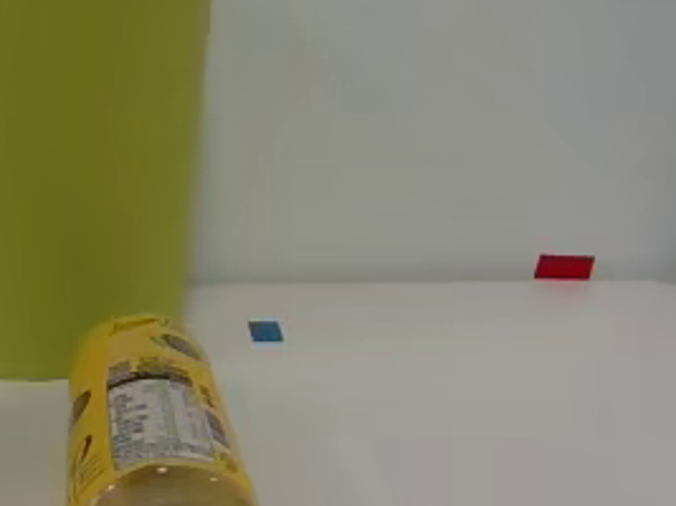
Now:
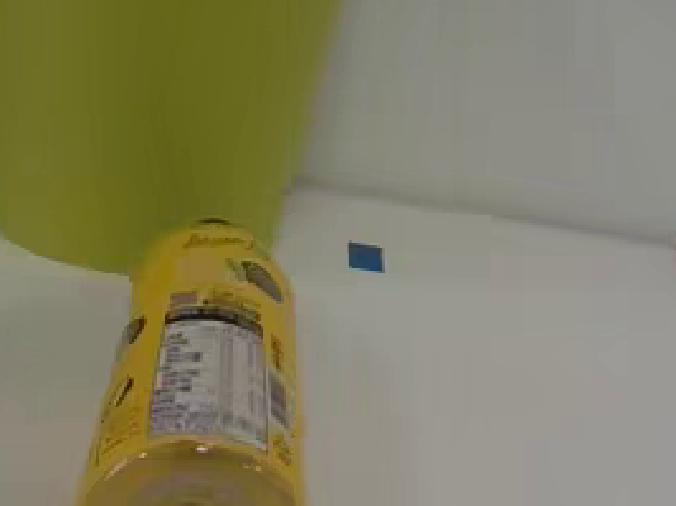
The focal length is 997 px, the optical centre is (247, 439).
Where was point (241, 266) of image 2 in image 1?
[162, 338]
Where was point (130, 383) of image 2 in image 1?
[89, 438]
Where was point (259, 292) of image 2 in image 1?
[181, 354]
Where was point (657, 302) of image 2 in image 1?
[523, 325]
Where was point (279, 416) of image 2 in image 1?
[220, 440]
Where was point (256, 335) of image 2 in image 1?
[187, 385]
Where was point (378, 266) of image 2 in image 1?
[277, 337]
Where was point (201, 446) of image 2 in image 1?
[161, 467]
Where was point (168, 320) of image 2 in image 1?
[110, 386]
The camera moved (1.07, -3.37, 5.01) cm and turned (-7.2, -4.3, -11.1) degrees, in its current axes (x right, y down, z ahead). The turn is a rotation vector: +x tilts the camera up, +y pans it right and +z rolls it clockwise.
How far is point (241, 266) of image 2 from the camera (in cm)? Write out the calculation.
In image 1: (162, 338)
Lens distortion: small
Corrected for the turn = (162, 338) rotated by (7.2, 4.3, 11.1) degrees = (269, 203)
Parallax in y = 203 - 266 = -63 px
Pixels from centre = 203 - 439 = -236 px
Depth = (focal length · move down - pixels from centre · move ahead) / parallax = (997 · (-3.37) - (-236) · 5.01) / (-63) = (-3359.89 - (-1182.36)) / (-63) = -2177.53 / (-63) = 34.6 cm
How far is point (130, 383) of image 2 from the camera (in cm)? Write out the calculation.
In image 1: (89, 438)
Lens distortion: small
Corrected for the turn = (89, 438) rotated by (7.2, 4.3, 11.1) degrees = (179, 290)
Parallax in y = 290 - 383 = -93 px
Pixels from centre = 290 - 439 = -149 px
Depth = (focal length · move down - pixels from centre · move ahead) / parallax = (997 · (-3.37) - (-149) · 5.01) / (-93) = (-3359.89 - (-746.49)) / (-93) = -2613.4 / (-93) = 28.1 cm
